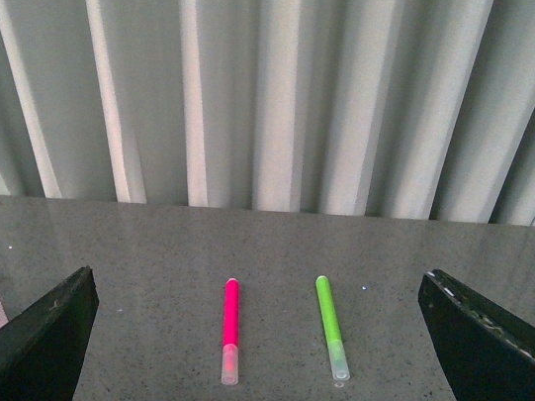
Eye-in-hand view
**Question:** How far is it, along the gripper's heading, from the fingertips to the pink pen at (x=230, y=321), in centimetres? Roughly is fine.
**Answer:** 22

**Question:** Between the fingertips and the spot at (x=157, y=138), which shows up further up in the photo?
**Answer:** the spot at (x=157, y=138)

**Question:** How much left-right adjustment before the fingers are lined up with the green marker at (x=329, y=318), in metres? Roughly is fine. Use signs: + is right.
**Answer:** 0.11

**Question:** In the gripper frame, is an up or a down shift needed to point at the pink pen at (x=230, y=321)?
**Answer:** down

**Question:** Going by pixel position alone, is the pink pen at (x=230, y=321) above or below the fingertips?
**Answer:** below

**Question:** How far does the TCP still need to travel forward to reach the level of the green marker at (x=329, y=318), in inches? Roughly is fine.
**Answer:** 9

